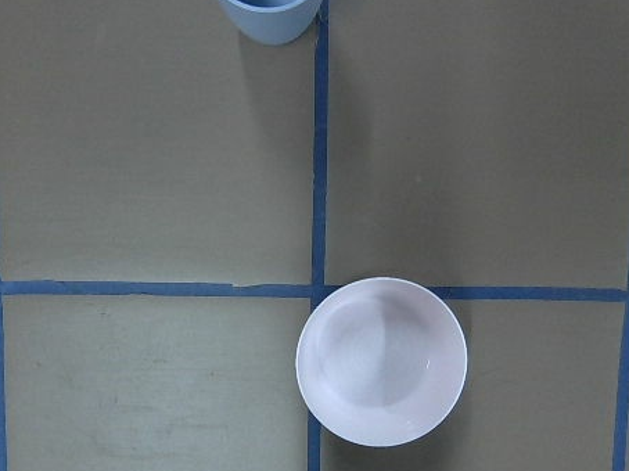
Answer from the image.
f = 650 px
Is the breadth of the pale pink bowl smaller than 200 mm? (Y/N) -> Y
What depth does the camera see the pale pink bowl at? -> 487 mm
